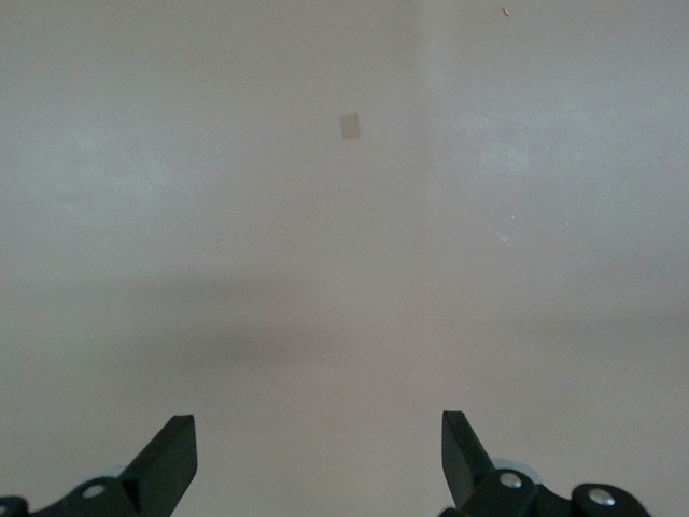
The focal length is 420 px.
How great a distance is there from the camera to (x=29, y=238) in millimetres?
565

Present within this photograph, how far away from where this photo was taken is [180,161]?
0.543 m

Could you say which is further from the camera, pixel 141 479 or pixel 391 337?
pixel 391 337

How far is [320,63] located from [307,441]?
51.1cm

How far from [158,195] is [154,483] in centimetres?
49.7

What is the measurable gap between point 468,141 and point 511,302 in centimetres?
21.8

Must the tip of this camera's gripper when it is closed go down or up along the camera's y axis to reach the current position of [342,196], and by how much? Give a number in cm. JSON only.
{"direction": "up", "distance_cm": 14.9}

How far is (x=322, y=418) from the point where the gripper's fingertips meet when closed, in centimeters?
45.4

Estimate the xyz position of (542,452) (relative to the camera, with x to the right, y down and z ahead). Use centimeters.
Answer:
(27.5, 26.8, 58.6)

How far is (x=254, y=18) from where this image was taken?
20.22 inches

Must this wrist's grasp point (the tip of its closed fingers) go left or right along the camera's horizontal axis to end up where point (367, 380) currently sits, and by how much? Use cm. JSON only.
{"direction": "right", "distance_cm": 3.8}

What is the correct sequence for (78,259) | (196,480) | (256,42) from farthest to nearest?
(196,480)
(78,259)
(256,42)

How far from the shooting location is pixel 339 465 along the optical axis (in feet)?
1.968

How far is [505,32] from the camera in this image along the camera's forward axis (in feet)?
1.659

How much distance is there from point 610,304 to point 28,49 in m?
0.824

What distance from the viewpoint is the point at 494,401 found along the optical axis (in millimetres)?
576

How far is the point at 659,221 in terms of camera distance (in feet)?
1.746

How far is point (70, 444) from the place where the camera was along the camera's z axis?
0.610 meters

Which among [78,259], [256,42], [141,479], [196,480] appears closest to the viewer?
[141,479]

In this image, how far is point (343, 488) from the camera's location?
605 mm

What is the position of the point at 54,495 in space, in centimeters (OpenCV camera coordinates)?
(-44.1, 34.9, 62.2)

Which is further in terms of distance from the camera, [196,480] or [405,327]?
[196,480]

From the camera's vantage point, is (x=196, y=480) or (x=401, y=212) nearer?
(x=401, y=212)

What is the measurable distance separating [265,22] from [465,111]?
273 millimetres

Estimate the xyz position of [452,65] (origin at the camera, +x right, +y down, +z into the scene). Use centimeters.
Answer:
(13.0, -24.5, 51.3)

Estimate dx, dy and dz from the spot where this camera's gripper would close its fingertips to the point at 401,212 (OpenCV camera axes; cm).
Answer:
(7.9, -12.8, 37.8)

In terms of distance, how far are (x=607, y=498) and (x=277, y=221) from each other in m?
0.494
